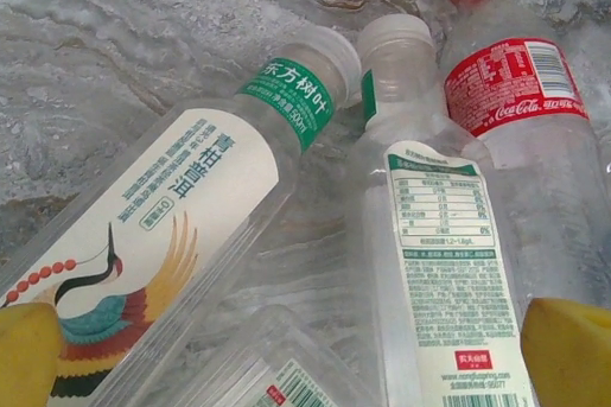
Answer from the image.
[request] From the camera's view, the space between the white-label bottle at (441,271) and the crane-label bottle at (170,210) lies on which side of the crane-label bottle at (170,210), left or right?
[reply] Right.
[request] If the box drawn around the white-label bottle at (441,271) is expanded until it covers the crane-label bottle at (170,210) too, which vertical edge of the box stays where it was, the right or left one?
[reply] Right.
